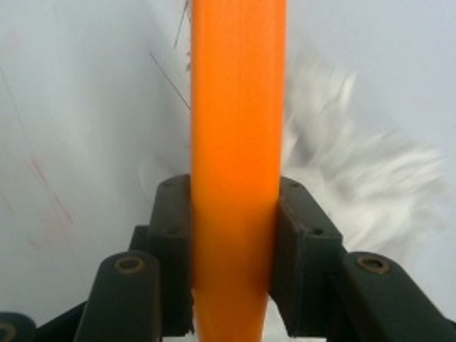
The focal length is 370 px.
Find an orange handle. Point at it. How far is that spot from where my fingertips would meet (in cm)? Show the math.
Where the fingertips would meet: pixel (223, 213), depth ≈ 11.2 cm
Orange handle: pixel (239, 7), depth ≈ 8.1 cm
Forward = object depth - fingertip depth = 8.1 - 11.2 = -3.1 cm
Right of the fingertips ≈ 0.1 cm
Down from the fingertips ≈ -4.7 cm
Distance = √(forward² + right² + down²) = √((-3.1)² + 0.1² + (-4.7)²) = 5.6 cm
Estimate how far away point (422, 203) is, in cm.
19.2
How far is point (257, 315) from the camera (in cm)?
9.6
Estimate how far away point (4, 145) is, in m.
0.197
